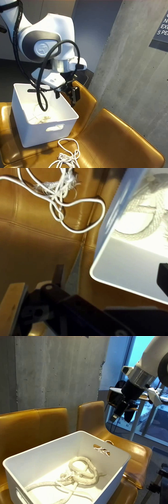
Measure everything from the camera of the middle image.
[request] Which is more close to camera, the spot at pixel 22,232 or the spot at pixel 167,208?
[reply] the spot at pixel 167,208
[request] Depth reading at the white bin at 132,266? Report lengths in centimeters. A rough figure will do. Say it as you would aloud.
[reply] forty-three centimetres
[request] Could you estimate how far the spot at pixel 86,240 is from the camera? Report lengths in centimeters. A rough figure will do. Say it as you would aloud.
[reply] forty-eight centimetres
[request] the depth at the spot at pixel 85,269? Report lengths in centimeters. A rough figure will do. Say it as you would aloud.
[reply] forty-six centimetres
[request] Give me the range from the camera to the spot at pixel 72,269. Report lengths in centimeters. A rough figure will do. Say it as you would aloud.
[reply] forty-four centimetres
[request] Calculate the distance from the white bin at 132,266 to the spot at pixel 22,232. Report lengths in centimeters. A rough figure will do. Say it as you would aloud.
[reply] thirty-one centimetres
[request] So how far away from us is the spot at pixel 94,189 in this picture? Report lengths in centimeters. A rough figure will do. Say it as you would aloud.
[reply] forty centimetres
[request] So how far away from us is the spot at pixel 81,192 in this picture? Report lengths in centimeters. A rough figure will do. Say it as you would aloud.
[reply] forty centimetres
